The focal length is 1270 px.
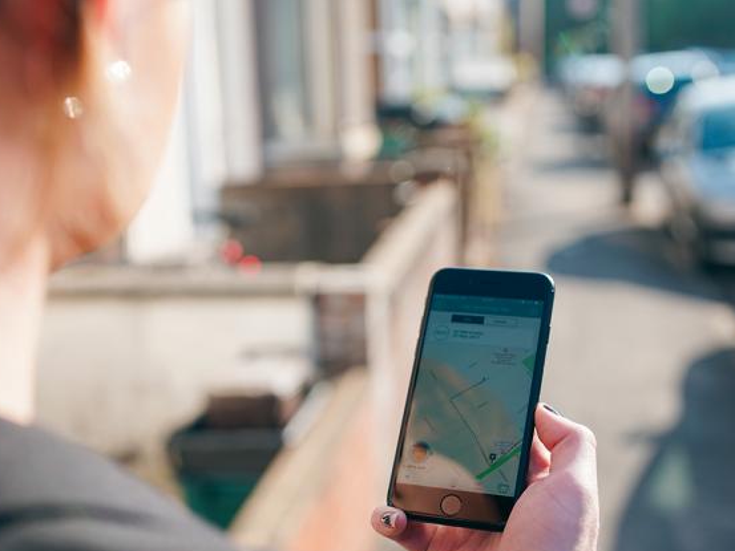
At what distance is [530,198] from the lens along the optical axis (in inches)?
738

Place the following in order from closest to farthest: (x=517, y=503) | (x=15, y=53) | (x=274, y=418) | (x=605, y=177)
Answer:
(x=15, y=53) → (x=517, y=503) → (x=274, y=418) → (x=605, y=177)

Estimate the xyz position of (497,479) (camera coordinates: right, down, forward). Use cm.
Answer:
(13, 20, 124)

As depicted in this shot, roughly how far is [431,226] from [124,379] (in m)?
2.93

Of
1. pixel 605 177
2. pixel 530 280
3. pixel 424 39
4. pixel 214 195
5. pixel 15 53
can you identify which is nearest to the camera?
pixel 15 53

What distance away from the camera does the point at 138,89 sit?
99 cm

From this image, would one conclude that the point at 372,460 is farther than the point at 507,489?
Yes

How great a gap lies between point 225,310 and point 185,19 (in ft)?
16.1

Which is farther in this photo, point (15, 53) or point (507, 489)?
point (507, 489)

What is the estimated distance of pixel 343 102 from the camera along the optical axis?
13.8 meters

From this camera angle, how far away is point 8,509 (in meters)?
0.72

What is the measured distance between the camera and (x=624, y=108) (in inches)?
715

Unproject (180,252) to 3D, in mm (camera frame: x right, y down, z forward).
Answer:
(-1303, -157, 8788)

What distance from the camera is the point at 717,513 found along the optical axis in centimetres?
630

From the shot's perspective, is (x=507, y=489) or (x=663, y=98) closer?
(x=507, y=489)

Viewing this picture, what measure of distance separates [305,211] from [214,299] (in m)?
4.73

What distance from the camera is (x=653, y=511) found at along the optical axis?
20.7ft

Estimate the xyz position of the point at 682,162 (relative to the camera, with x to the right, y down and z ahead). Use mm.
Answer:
(3290, -1180, 13419)

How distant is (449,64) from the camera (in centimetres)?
3728

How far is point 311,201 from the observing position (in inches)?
416

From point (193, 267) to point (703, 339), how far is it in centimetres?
456

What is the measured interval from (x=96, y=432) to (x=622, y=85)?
13.9 meters

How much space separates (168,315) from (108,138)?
513cm
